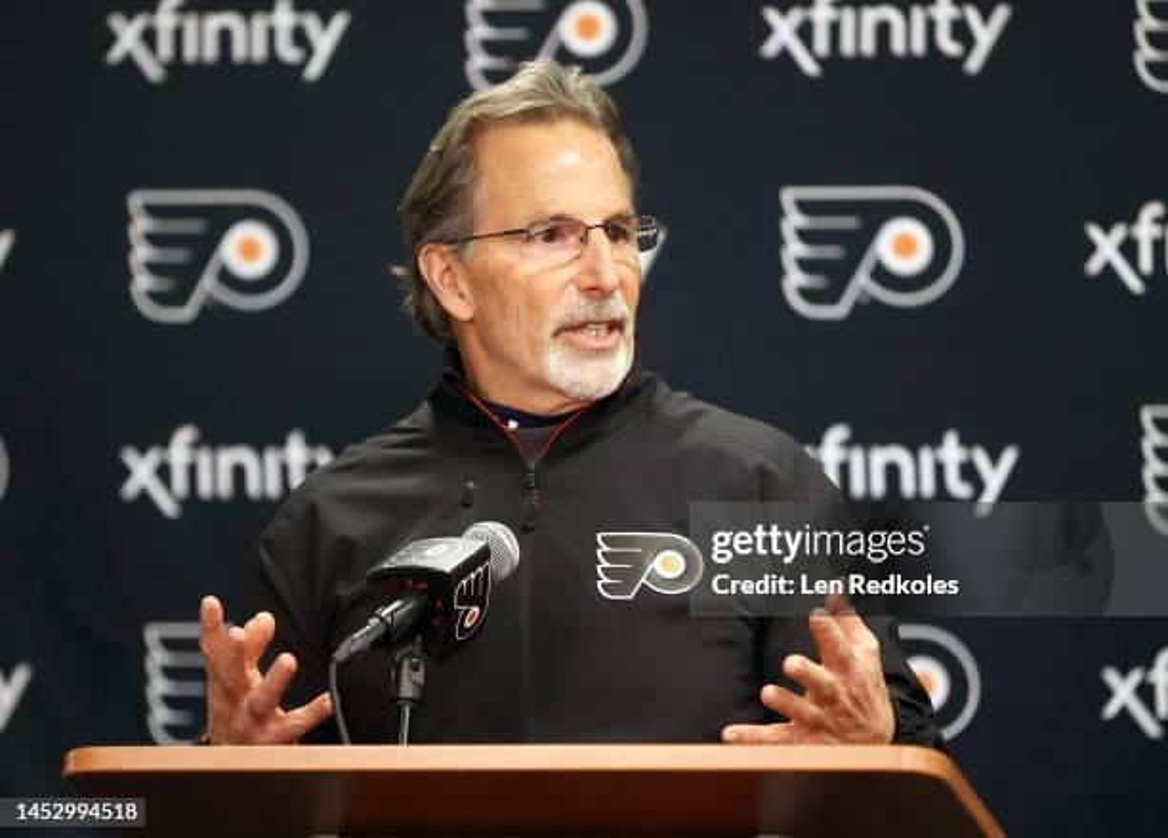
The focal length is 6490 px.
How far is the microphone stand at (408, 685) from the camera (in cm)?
447.8
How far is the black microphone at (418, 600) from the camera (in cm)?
449.4
